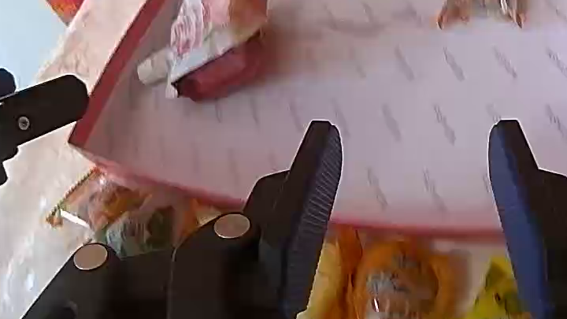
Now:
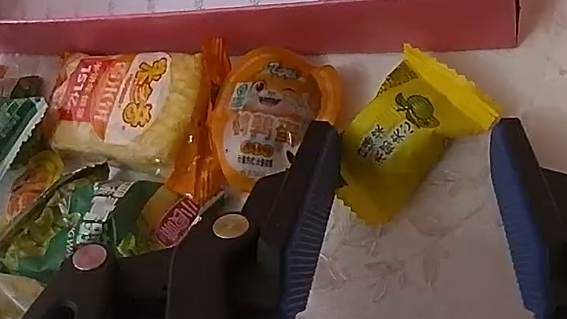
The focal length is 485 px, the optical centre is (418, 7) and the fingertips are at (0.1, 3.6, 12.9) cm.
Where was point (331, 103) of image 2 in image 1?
[446, 290]
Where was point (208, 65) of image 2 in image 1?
[346, 253]
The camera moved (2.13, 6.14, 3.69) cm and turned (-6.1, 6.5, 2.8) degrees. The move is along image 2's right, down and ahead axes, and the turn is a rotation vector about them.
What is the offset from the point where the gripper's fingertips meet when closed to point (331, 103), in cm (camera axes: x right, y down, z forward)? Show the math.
Same point in image 1: (446, 290)
Lens distortion: too large to triangulate
Depth by eye ≈ 13.5 cm
Right of the camera = (x - centre x) × depth / focal length = (331 - 418) × 13.5 / 485 = -2.4 cm
Down from the camera = (y - centre y) × depth / focal length = (103 - 7) × 13.5 / 485 = 2.7 cm
From the fingertips = (right, down, depth) - fingertips = (-2.4, 2.7, 13.5) - (0.1, 3.6, 12.9) = (-2.5, -0.9, 0.6) cm
Between the fingers? maybe
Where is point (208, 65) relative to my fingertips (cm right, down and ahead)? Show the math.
Same point in image 1: (346, 253)
Lens distortion: too large to triangulate
Depth by eye ≈ 14.0 cm
Right of the camera ≈ -6.5 cm
Down from the camera ≈ 1.8 cm
From the fingertips = (right, down, depth) - fingertips = (-6.5, 1.8, 14.0) - (0.1, 3.6, 12.9) = (-6.6, -1.8, 1.1) cm
Between the fingers? no
